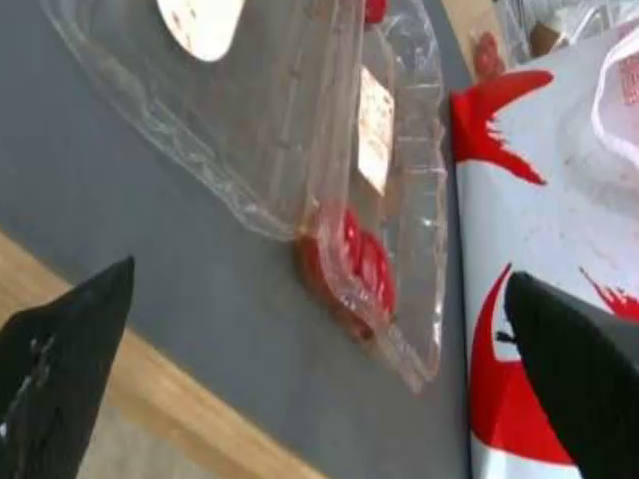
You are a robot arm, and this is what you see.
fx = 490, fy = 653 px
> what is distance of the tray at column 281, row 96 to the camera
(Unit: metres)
The depth is 0.222 m.
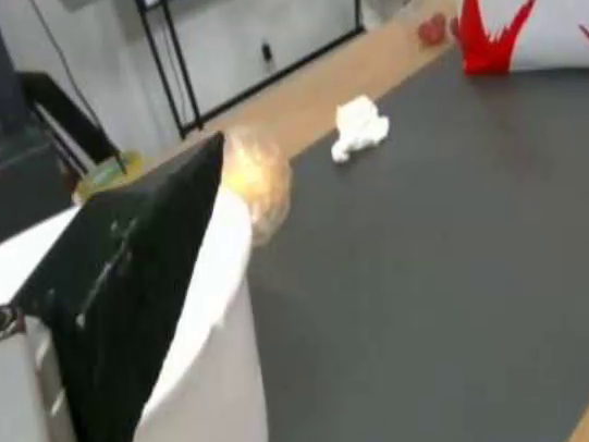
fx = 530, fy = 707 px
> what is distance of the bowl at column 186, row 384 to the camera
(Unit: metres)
The depth is 0.208 m.
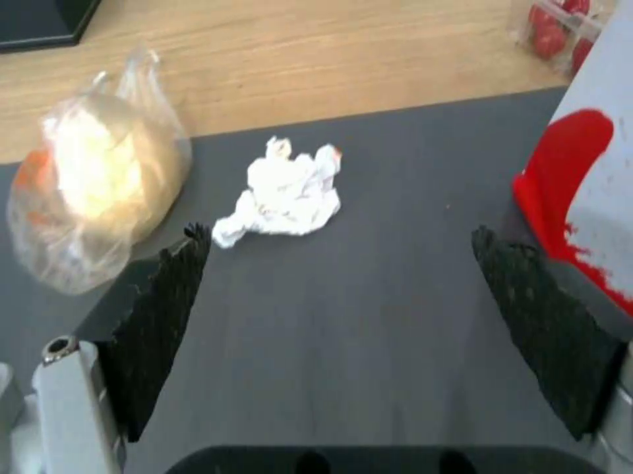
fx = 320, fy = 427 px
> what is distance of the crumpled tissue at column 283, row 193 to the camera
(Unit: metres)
The depth is 0.206 m.
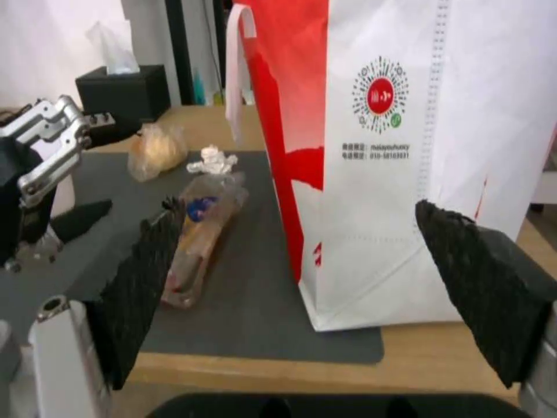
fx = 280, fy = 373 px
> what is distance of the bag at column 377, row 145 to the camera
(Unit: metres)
The depth is 0.245 m.
